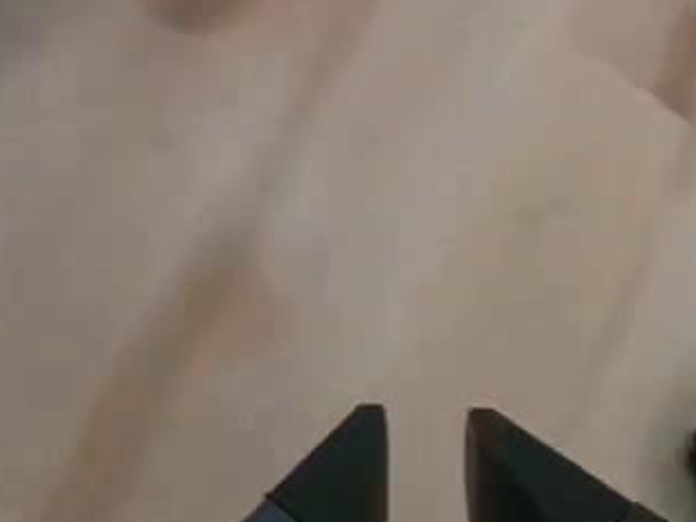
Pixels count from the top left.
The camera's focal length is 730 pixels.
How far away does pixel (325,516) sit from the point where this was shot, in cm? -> 6.8 cm
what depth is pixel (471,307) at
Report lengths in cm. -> 15.4 cm
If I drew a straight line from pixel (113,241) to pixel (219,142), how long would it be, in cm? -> 2.8 cm
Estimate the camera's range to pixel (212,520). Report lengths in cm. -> 13.2 cm
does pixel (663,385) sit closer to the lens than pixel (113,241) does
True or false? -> false
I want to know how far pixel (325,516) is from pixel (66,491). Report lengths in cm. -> 7.7 cm
